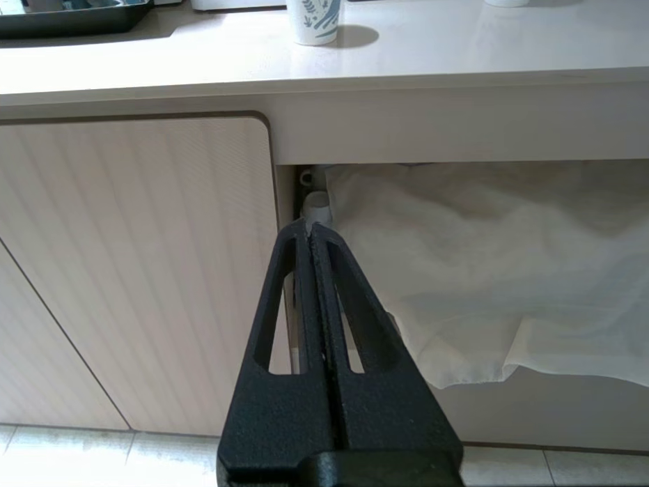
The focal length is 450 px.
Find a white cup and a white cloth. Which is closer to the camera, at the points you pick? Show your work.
White cup: at (307, 23), depth ≈ 49.9 cm
White cloth: at (536, 262), depth ≈ 73.1 cm
Depths: 49.9 < 73.1
Closer: white cup
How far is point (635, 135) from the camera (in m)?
0.471
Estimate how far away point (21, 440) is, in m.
1.158
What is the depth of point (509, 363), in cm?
75.9
